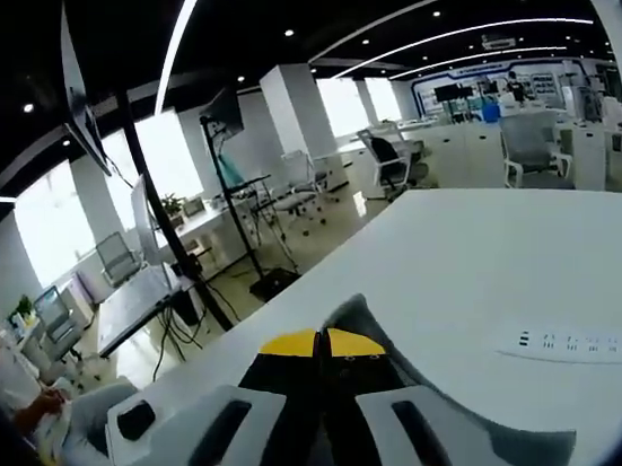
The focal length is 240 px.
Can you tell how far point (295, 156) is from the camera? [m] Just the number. 3.203
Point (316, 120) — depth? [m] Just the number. 4.101
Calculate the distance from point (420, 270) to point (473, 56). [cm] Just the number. 685.0
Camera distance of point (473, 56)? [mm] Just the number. 3745
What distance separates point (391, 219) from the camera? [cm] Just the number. 70.5
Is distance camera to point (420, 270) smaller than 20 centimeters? No
